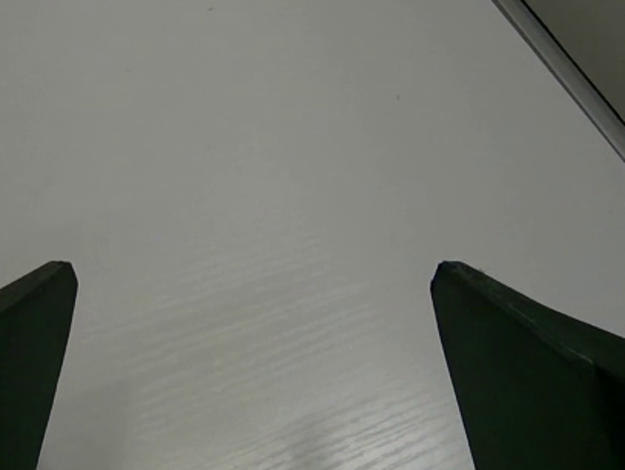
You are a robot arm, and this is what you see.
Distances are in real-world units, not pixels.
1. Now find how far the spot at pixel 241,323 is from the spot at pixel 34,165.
12.1 cm
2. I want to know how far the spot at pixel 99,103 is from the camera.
28.9 cm
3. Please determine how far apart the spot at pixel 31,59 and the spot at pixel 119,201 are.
10.1 cm
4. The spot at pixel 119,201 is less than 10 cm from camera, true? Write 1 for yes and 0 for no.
0
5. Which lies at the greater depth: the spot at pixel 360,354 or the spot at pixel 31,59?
the spot at pixel 31,59
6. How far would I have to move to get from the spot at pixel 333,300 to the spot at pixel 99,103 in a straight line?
15.0 cm
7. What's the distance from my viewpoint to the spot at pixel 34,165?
26.6 cm
